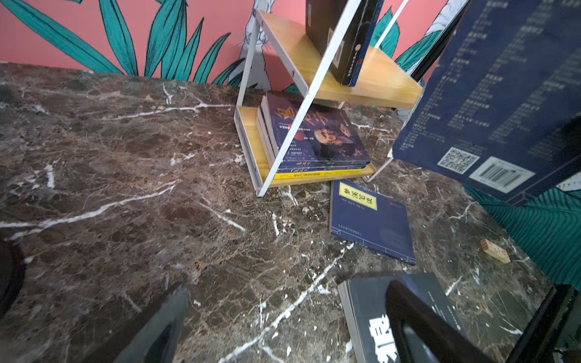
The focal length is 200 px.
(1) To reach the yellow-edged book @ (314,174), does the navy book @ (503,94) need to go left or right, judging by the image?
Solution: left
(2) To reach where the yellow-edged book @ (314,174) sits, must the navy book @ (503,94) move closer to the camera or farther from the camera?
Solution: farther
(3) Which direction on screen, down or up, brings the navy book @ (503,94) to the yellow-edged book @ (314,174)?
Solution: down
